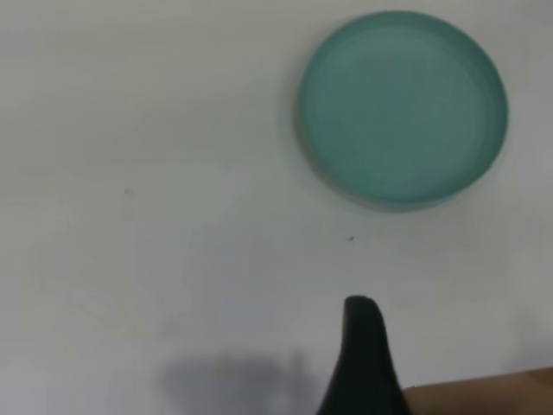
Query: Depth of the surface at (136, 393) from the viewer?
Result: 452 mm
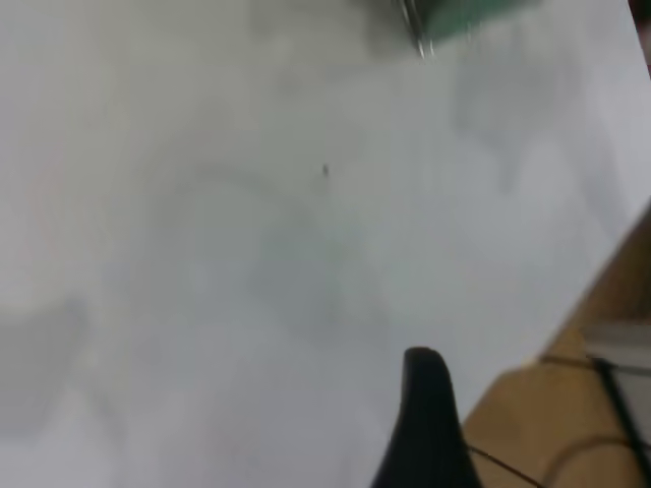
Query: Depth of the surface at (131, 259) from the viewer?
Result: 341 mm
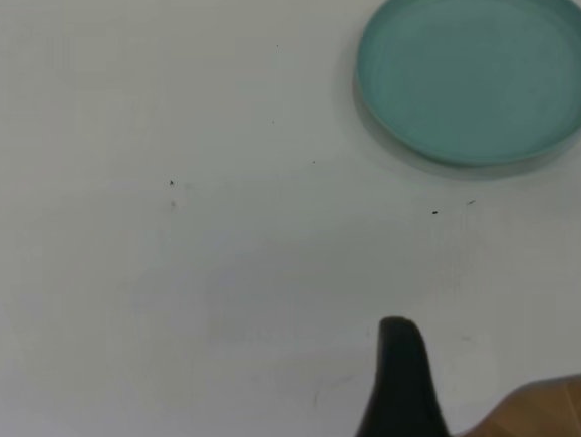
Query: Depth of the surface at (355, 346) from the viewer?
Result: 432 mm
